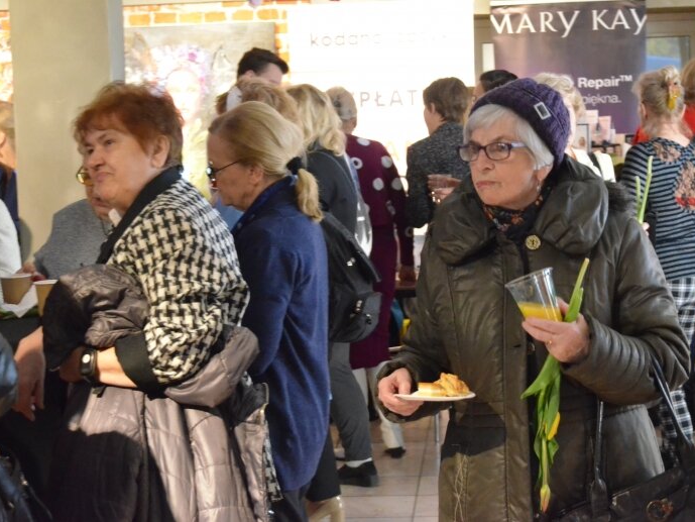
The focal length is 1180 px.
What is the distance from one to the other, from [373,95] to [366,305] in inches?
166

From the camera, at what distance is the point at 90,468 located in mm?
2723

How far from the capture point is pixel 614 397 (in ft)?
8.02

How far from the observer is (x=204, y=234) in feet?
9.14

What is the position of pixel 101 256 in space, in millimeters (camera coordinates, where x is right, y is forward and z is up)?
(-590, 2842, 10)

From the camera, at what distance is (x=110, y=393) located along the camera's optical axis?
2.79 metres

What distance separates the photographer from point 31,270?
3.86 meters

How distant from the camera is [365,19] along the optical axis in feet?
27.1

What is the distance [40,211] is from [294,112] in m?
1.45

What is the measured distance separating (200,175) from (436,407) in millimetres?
5724

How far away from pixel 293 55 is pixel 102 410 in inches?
232

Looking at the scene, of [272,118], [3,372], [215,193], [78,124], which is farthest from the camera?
[215,193]

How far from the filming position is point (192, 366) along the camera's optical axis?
2.75 m

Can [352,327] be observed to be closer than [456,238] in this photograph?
No

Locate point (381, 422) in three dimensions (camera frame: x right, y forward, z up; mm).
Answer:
(189, 6530, -890)

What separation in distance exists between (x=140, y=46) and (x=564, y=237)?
7021 millimetres

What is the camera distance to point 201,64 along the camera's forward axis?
9.00 m

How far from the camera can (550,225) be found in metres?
2.51

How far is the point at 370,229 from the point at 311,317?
243 centimetres

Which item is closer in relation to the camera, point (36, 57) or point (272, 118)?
point (272, 118)

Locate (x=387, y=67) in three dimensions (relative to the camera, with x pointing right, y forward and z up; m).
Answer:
(0.28, 8.25, 1.35)

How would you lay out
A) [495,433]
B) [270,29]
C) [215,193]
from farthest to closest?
[270,29]
[215,193]
[495,433]
